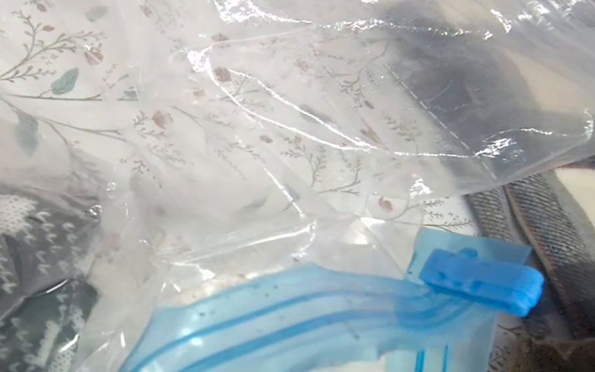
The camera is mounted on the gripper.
Query: distance from camera to the point at (594,306)?
Result: roughly 14.6 inches
Query: How far into the scene is the point at (81,166), counting from the camera?
Result: roughly 10.0 inches
Query: Does the camera see the point at (136,80) from a shorter distance than the point at (321,117)? Reply YES or NO.
Result: YES
Query: Give me the depth of the point at (387,227).
Result: roughly 13.5 inches
Query: Identify the one closer to the camera: the point at (25,146) or the point at (82,29).
Result: the point at (25,146)
